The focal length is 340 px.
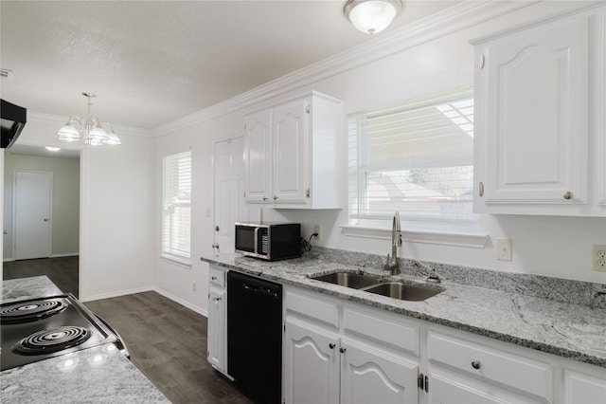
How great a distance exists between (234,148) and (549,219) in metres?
2.99

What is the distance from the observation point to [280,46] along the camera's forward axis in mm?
2467

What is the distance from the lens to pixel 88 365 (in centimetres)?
98

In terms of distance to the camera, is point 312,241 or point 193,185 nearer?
point 312,241

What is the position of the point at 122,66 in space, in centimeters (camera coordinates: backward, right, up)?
(-282, -150, 112)

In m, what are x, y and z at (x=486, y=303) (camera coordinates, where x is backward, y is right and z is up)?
(-1.59, 0.86, -0.48)

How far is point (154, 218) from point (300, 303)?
4076mm

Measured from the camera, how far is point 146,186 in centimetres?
531

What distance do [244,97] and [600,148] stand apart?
9.86 feet

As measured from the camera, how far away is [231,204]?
151 inches

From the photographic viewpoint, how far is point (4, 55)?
2.59 metres

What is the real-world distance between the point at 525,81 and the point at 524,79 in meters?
0.01

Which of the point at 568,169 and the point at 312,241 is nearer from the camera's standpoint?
the point at 568,169

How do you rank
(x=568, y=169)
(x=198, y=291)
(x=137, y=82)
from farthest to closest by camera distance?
(x=198, y=291)
(x=137, y=82)
(x=568, y=169)

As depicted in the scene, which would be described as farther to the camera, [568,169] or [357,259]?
[357,259]

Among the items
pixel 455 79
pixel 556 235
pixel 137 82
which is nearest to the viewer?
pixel 556 235

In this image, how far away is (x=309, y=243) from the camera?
2.87 m

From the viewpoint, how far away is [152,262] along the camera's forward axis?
5348 millimetres

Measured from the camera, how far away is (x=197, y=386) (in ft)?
8.55

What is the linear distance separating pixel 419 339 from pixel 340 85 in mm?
1944

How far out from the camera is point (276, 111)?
2.69 metres

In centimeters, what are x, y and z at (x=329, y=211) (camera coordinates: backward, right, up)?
(-274, 21, -7)

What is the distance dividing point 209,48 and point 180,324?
9.64 feet
